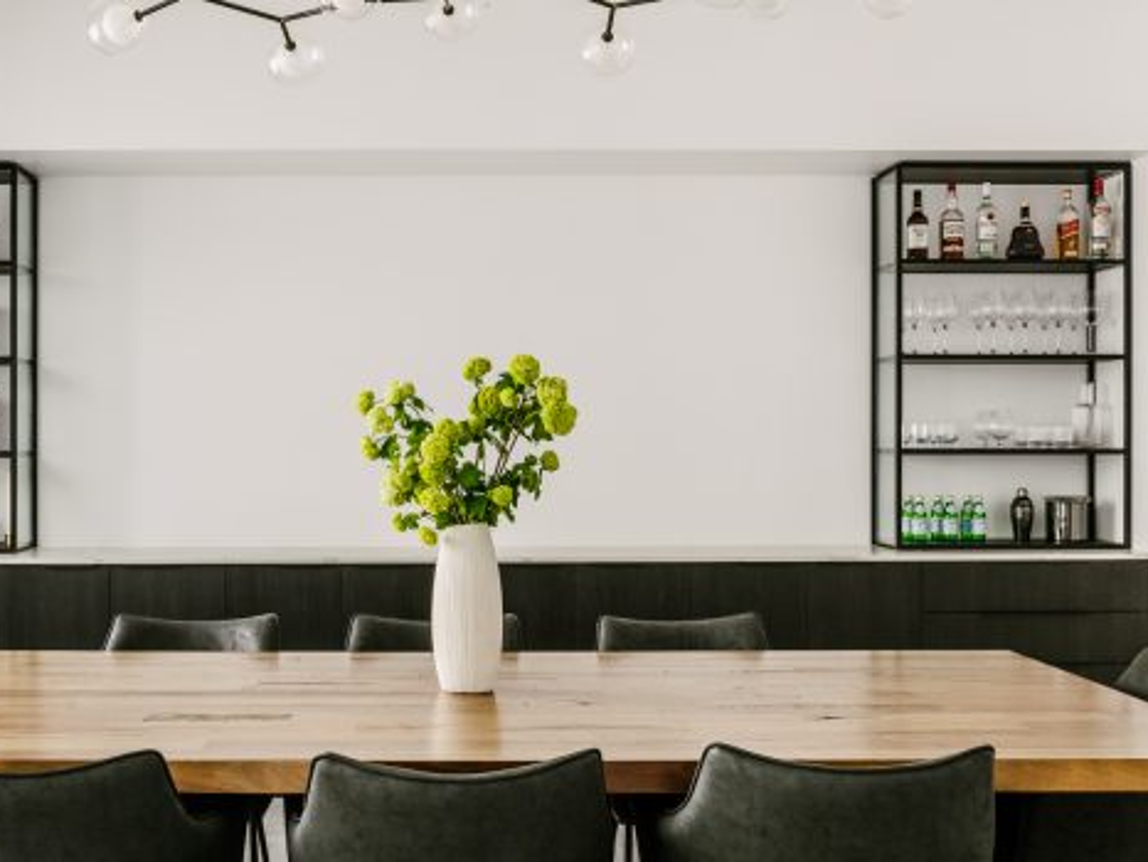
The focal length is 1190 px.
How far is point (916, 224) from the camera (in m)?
4.508
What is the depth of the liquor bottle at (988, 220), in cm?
457.0
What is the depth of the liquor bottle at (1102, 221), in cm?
449.6
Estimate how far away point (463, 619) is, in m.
2.434
